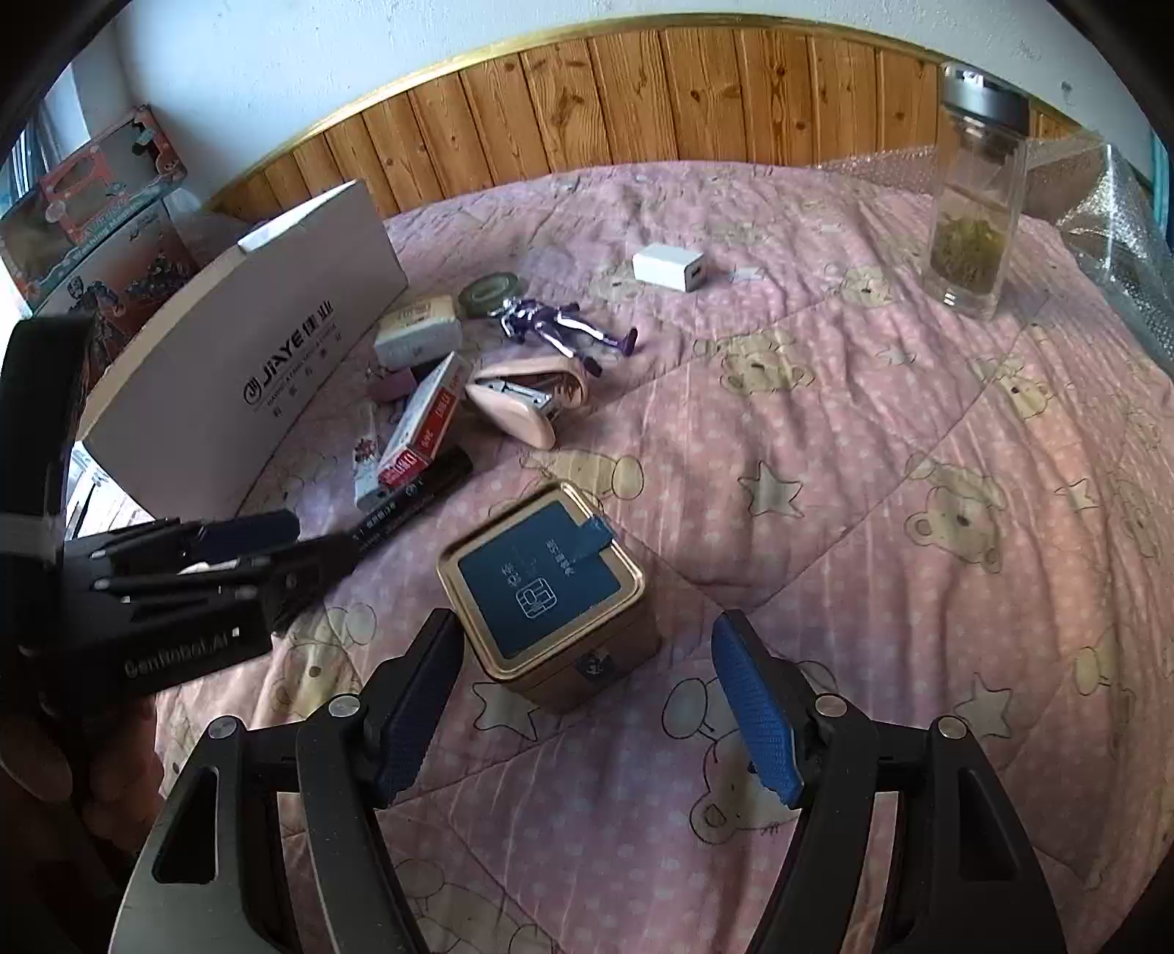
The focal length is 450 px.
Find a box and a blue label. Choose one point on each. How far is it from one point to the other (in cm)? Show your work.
Box: pixel (552, 604), depth ≈ 11.0 cm
Blue label: pixel (523, 581), depth ≈ 11.6 cm
Offset across the image ≈ 0.9 cm
Depth offset = 11.6 − 11.0 = 0.6 cm
Straight-line distance = √(offset across the image² + depth offset²) = √(0.9² + 0.6²) = 1.1 cm
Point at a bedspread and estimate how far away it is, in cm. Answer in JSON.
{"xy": [931, 501], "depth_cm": 15.0}
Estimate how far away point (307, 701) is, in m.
0.150
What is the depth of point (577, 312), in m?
0.271
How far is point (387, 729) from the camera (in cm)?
6.8
